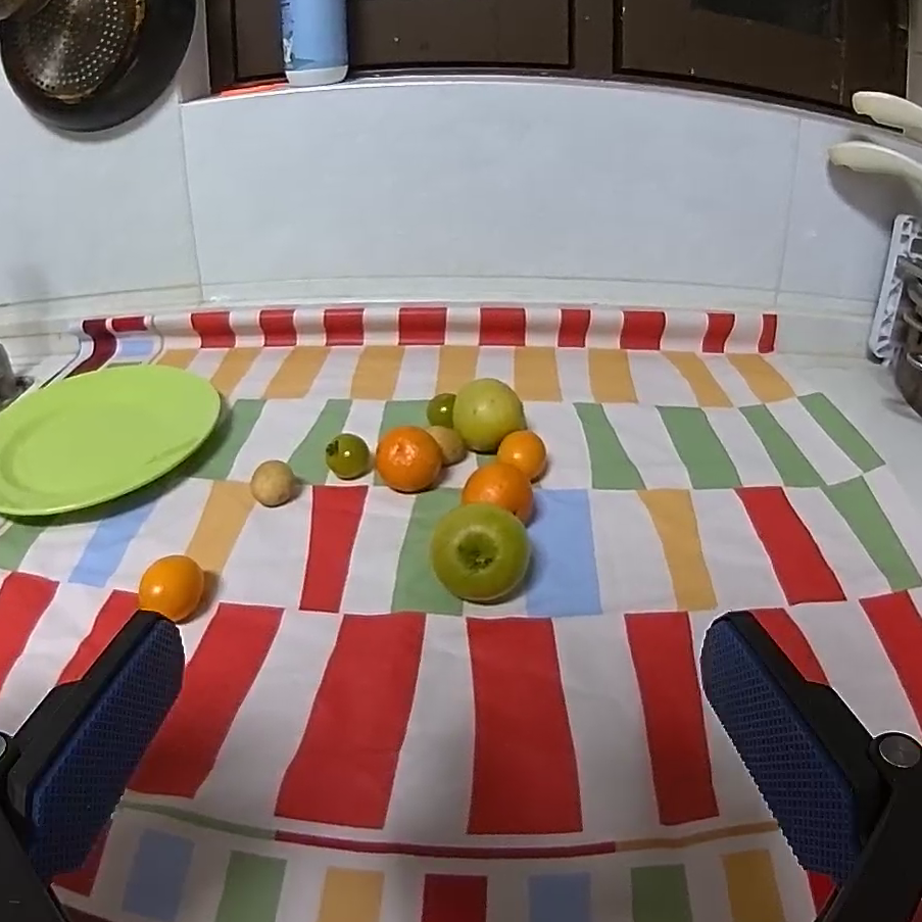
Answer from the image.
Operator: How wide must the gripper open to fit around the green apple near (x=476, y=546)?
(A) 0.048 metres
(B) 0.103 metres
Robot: A
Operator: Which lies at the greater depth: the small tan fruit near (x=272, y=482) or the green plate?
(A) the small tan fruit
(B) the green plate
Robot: B
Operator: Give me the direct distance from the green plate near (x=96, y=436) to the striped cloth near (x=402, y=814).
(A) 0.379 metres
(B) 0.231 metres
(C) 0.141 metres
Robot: A
